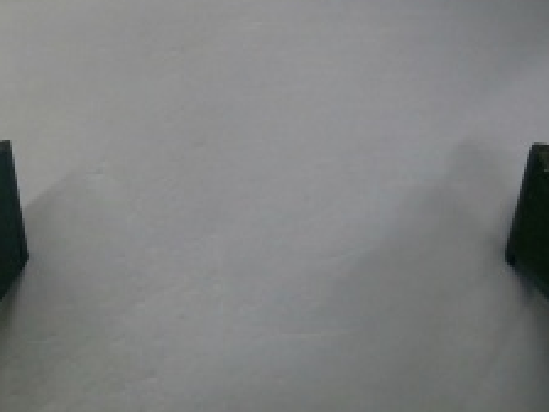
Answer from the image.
<question>What is the depth value of the point at 136,38? Answer in cm. A rough figure will do. Answer in JSON.</question>
<answer>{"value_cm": 11}</answer>
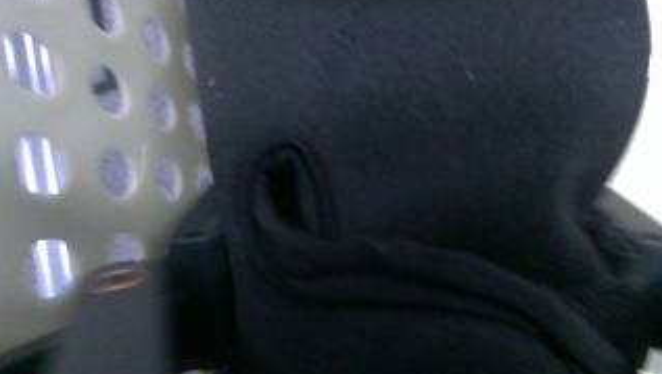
<question>What is the depth value of the point at 539,191? Answer in cm. A rough figure will do. Answer in JSON.</question>
<answer>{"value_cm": 7}</answer>
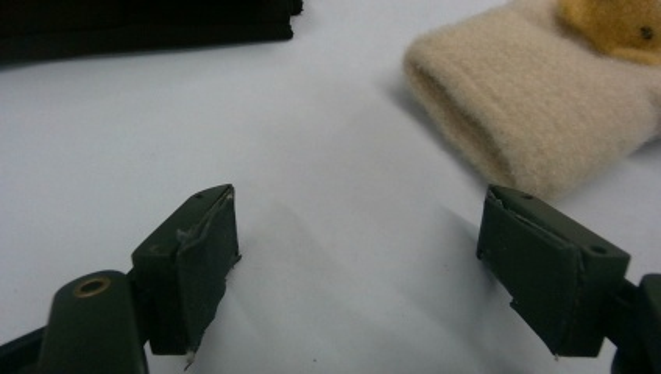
<question>What is the depth value of the point at 161,348? Answer in cm. A rough figure will do. Answer in JSON.</question>
<answer>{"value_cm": 6}</answer>
